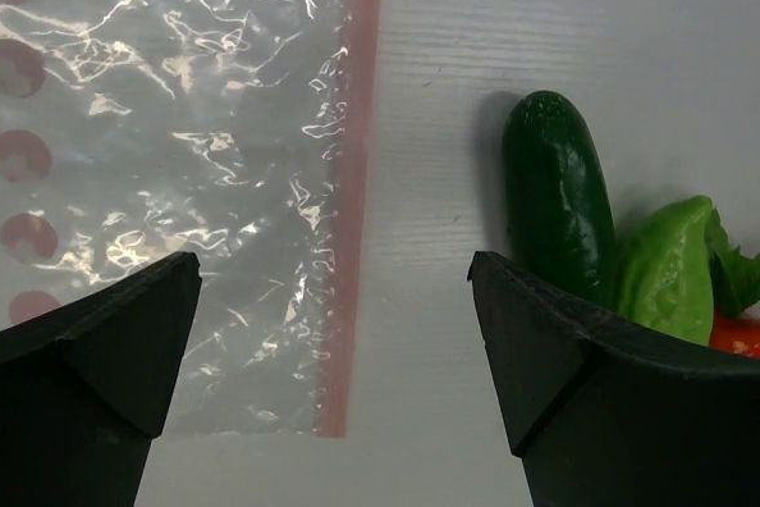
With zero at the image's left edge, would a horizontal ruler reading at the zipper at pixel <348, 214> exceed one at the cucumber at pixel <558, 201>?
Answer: No
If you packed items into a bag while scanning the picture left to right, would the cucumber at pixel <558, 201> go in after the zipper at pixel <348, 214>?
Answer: Yes
